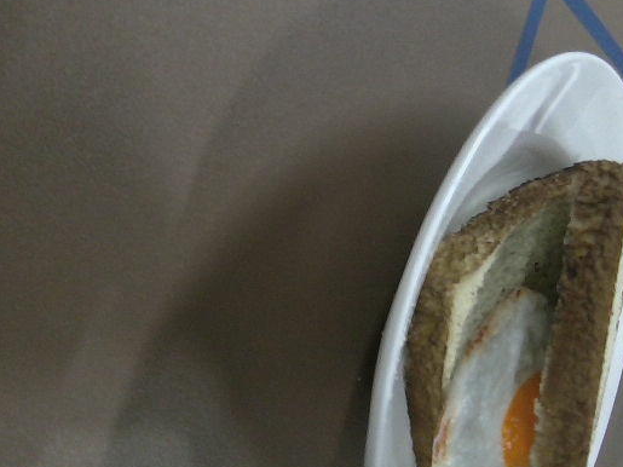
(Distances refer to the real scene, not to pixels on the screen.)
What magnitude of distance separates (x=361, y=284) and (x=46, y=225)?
10.3 cm

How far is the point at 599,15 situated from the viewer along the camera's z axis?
0.873 feet

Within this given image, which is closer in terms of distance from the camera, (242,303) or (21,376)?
(21,376)

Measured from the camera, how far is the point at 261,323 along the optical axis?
0.562 feet

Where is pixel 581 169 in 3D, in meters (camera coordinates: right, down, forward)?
(0.085, -0.020, 0.175)

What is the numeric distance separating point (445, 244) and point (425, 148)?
0.05 m

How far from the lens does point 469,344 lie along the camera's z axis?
17.0cm

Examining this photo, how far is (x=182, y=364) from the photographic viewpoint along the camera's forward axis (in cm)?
15.7

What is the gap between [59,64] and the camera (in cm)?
12.5

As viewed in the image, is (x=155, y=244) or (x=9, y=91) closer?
(x=9, y=91)

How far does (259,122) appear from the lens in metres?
0.16

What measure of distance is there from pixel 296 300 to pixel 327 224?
0.085 feet

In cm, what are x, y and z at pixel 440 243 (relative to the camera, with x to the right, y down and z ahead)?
(3.8, 0.3, 16.2)

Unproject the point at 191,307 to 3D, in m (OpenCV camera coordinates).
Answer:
(-0.033, 0.020, 0.156)

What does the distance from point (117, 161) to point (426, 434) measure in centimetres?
12.0

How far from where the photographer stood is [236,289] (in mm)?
164

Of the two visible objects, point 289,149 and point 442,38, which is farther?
point 442,38

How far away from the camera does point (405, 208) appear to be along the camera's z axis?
0.20 meters

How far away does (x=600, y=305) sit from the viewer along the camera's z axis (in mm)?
177

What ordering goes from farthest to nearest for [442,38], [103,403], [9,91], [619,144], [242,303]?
[619,144] > [442,38] > [242,303] > [103,403] > [9,91]

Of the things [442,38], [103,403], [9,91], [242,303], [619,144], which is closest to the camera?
[9,91]

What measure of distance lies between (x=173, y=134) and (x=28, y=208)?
0.125 feet
